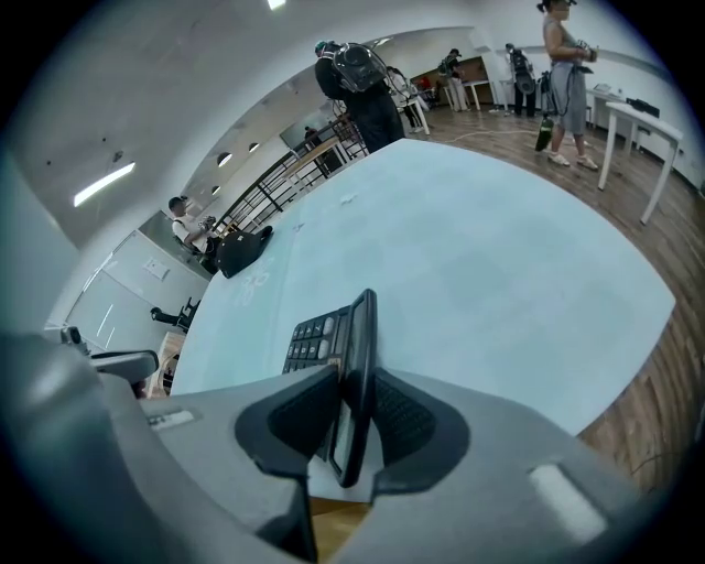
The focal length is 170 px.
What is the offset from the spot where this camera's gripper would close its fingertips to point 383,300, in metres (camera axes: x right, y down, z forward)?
(0.037, -0.036, 0.063)

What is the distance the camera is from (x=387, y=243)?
21.3 centimetres

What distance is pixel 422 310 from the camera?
0.142 meters

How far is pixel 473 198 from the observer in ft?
0.581

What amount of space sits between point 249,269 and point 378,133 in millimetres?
1575

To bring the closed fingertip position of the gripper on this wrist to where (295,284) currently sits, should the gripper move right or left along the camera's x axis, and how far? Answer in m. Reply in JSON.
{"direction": "left", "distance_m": 0.094}

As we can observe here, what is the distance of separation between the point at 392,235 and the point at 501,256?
0.133 metres

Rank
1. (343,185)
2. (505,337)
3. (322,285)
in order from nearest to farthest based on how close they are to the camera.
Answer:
1. (505,337)
2. (322,285)
3. (343,185)

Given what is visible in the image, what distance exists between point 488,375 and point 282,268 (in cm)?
36.6

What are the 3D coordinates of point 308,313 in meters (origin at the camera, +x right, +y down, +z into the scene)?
(-0.062, 0.040, 0.218)

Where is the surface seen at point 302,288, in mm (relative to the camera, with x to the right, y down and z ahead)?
(-84, 7, 259)

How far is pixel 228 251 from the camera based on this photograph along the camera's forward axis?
1.571 ft

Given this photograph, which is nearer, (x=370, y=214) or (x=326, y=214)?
(x=370, y=214)

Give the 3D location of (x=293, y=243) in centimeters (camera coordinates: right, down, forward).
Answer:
(-14.8, -9.6, 38.1)

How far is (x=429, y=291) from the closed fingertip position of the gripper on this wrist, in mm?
98

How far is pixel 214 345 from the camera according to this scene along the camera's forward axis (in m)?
0.341

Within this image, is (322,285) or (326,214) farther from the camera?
(326,214)

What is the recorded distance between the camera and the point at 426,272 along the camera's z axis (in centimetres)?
16.0

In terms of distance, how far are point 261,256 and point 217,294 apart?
12.08 inches

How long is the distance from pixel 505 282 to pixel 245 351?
37.3cm

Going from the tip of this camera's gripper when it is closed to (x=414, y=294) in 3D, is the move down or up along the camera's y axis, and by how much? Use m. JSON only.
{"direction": "up", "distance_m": 0.043}

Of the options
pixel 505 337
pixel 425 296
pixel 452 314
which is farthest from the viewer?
pixel 425 296

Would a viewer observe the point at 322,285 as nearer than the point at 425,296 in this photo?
No

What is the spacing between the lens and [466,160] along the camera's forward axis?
0.229 metres

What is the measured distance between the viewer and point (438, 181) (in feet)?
0.766

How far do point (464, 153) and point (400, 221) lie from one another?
0.229 m

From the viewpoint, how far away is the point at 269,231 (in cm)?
51.7
